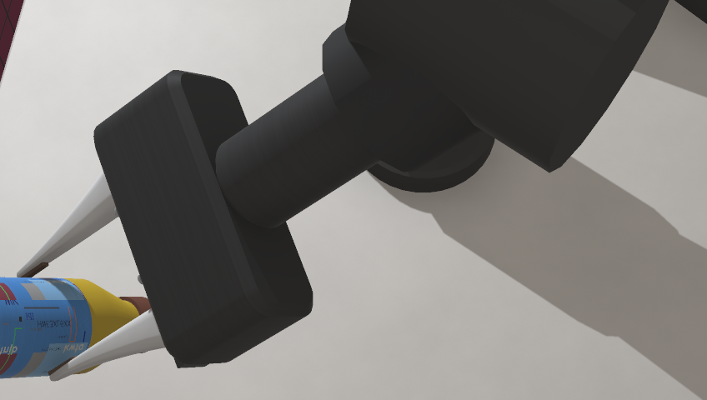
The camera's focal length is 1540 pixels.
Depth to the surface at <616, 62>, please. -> 23.2 inches.
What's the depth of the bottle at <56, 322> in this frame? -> 28.8 inches.
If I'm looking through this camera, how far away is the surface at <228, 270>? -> 25.8 inches.
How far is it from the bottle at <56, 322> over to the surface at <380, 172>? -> 19.0 inches.
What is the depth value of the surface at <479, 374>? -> 44.6 inches.
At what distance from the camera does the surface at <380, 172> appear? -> 46.4 inches.
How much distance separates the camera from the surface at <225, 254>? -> 25.8 inches.
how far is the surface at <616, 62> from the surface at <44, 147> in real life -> 27.7 inches.
